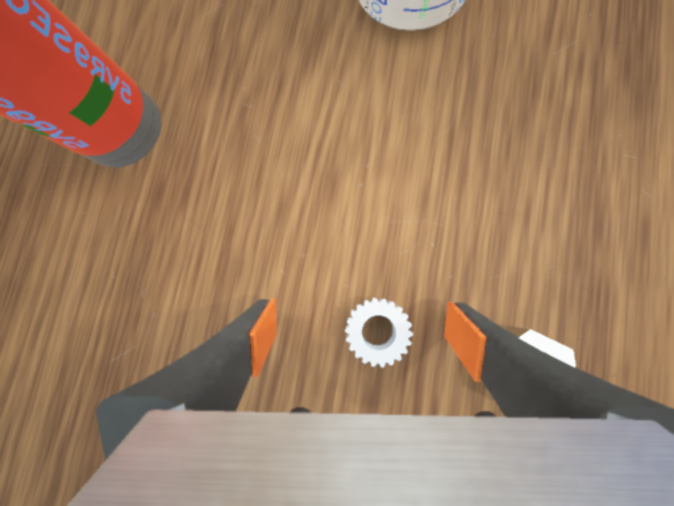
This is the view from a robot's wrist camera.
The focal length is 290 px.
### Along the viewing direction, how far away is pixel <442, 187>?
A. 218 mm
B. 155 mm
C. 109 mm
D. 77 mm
B

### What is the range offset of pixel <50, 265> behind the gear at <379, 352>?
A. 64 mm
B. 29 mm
B

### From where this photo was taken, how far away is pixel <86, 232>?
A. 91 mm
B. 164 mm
B

